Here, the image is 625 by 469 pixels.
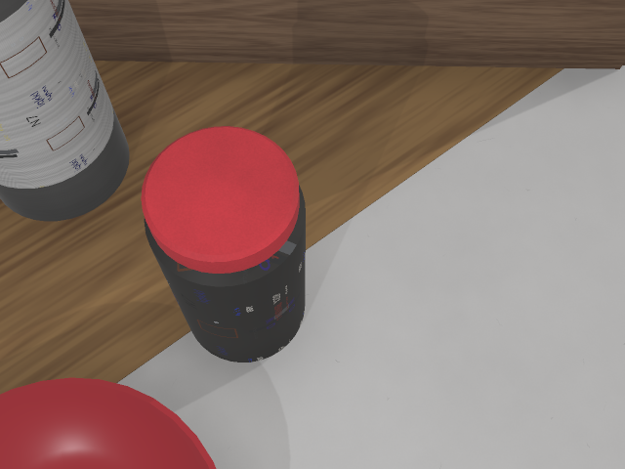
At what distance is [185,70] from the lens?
0.459 meters

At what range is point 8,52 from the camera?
284 mm

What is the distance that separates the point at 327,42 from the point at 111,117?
0.155 m

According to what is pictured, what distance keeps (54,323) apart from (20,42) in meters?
0.164

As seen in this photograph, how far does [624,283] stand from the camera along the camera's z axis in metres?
0.391

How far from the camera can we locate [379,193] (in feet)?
1.366

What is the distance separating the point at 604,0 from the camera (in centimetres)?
40.9

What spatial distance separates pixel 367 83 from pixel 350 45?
0.029 metres

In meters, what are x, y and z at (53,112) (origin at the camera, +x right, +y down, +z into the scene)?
(-0.131, -0.062, 0.328)

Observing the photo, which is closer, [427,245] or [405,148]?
[427,245]

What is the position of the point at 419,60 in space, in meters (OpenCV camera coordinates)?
(0.076, -0.124, 0.459)

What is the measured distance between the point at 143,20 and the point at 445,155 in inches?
8.65

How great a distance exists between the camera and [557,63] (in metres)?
0.460

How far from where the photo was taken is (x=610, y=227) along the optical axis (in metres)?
0.409

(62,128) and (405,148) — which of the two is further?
(405,148)

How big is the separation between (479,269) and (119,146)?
0.770 feet

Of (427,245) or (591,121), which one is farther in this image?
(591,121)

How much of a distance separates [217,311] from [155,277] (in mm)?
115

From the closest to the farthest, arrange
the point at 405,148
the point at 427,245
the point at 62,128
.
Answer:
the point at 62,128
the point at 427,245
the point at 405,148

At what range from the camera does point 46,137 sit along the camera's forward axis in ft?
1.104

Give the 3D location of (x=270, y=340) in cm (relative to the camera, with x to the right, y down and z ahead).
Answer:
(-2.2, 5.5, 33.7)

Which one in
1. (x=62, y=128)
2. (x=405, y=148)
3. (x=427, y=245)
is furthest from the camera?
(x=405, y=148)

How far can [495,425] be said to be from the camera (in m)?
0.353
